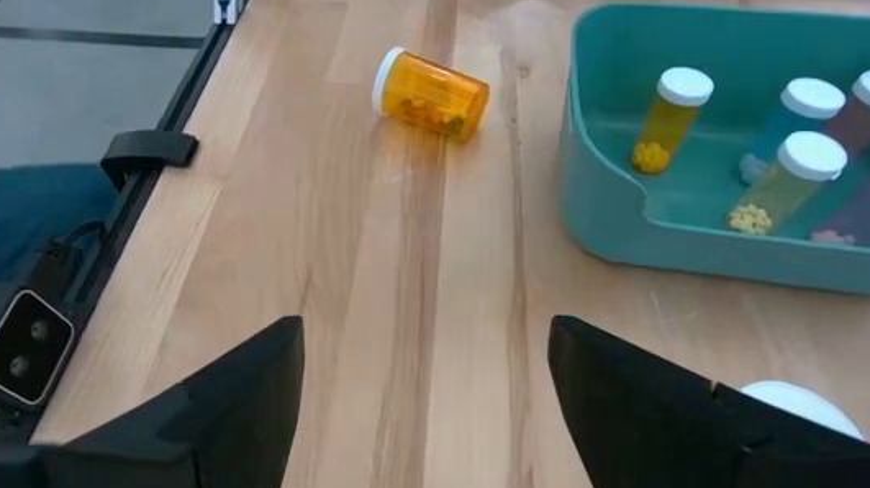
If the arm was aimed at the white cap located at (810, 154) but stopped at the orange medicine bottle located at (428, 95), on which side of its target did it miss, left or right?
Left.
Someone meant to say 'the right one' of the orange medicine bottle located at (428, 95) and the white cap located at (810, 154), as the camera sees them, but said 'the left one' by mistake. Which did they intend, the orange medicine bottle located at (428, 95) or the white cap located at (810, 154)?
The white cap.
